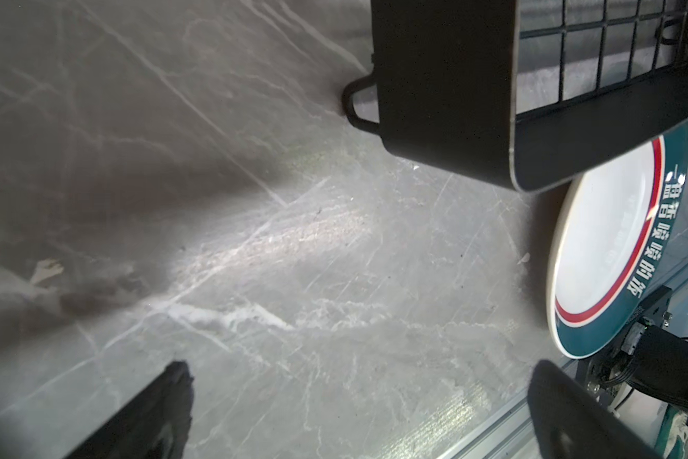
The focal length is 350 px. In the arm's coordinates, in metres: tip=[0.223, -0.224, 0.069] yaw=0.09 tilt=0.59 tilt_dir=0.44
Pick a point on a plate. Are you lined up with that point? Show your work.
Plate: pixel (616, 222)
Where the gripper would land: (281, 282)
Gap right in the image: about 0.304 m
Gap up in the image: about -0.039 m (measured in the arm's xy plane; from this camera angle, the point appears above the landing spot)
Image right, in the arm's axes = (cos(yaw), sin(yaw)) = (cos(0.09), sin(0.09)) = (0.996, 0.090)
Image up, in the arm's axes = (-sin(yaw), cos(yaw)) = (-0.090, 0.996)
Move = gap right * image right + gap up * image up = 0.304 * (0.996, 0.090) + (-0.039) * (-0.090, 0.996) = (0.306, -0.011) m
Goal = tip + move = (0.223, -0.224) + (0.306, -0.011) = (0.529, -0.235) m
Length of the move = sqrt(0.306^2 + (-0.011)^2) = 0.306 m
Lined up (within 0.02 m)? 0.306 >= 0.02, so no
